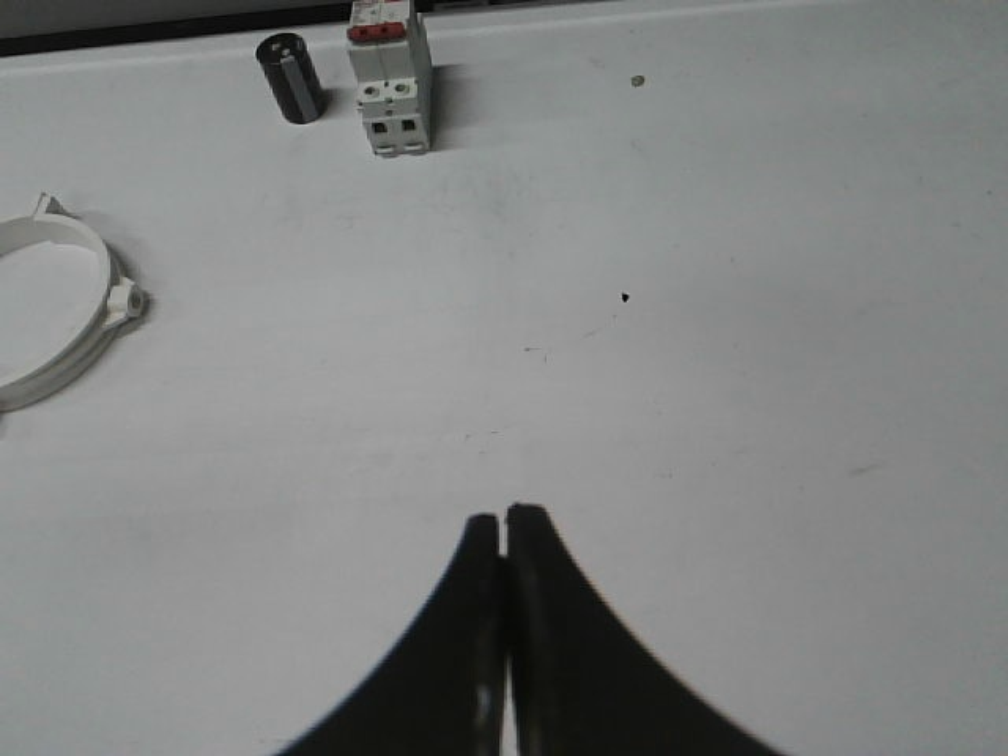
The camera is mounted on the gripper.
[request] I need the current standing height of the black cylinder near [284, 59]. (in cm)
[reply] 4.6 cm
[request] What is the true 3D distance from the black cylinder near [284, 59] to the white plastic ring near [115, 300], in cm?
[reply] 17.1 cm
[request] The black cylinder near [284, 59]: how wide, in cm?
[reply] 2.7 cm
